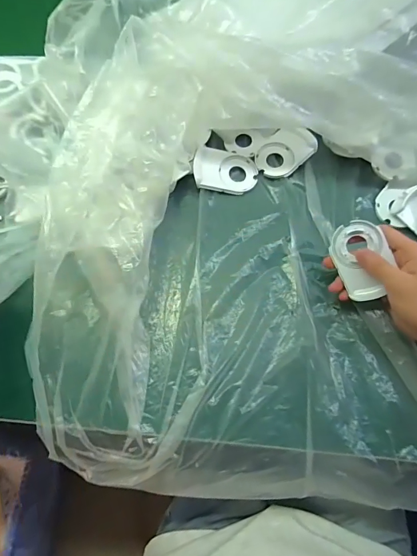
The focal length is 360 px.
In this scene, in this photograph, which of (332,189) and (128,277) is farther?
(332,189)

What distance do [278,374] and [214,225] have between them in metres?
0.193

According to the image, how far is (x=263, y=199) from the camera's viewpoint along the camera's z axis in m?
0.463

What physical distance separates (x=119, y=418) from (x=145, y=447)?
0.037 metres

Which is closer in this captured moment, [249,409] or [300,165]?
[249,409]

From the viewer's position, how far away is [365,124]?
43.7 cm

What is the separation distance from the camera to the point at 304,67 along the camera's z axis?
38.4 centimetres

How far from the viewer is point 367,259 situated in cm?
37.1

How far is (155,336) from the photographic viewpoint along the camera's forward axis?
15.89 inches

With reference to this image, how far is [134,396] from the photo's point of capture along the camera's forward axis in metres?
0.374

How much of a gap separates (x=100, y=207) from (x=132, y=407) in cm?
21.2

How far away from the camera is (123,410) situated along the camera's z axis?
0.371 metres

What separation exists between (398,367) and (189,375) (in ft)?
0.726

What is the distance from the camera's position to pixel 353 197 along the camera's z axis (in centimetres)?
46.4

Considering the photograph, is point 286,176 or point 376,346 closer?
point 376,346

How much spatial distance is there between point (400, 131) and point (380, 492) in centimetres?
40.4

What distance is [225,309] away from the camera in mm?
408

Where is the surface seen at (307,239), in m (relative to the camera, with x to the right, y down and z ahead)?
(0.122, -0.047, 0.441)

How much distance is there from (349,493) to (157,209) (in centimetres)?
35.6

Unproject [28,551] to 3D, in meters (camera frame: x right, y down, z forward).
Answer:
(-0.430, 0.656, 0.905)

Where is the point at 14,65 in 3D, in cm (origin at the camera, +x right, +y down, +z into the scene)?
(-26.6, -29.1, 49.6)
